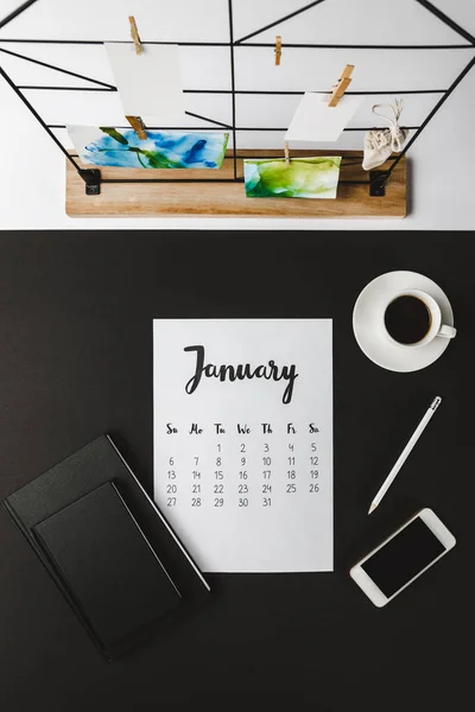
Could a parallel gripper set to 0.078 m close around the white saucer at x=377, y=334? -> nope
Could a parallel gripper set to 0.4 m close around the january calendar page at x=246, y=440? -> yep
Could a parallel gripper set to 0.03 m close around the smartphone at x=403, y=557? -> nope
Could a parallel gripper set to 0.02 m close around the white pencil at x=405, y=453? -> yep
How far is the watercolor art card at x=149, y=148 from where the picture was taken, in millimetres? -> about 985 mm
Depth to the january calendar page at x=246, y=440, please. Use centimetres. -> about 105.8 cm
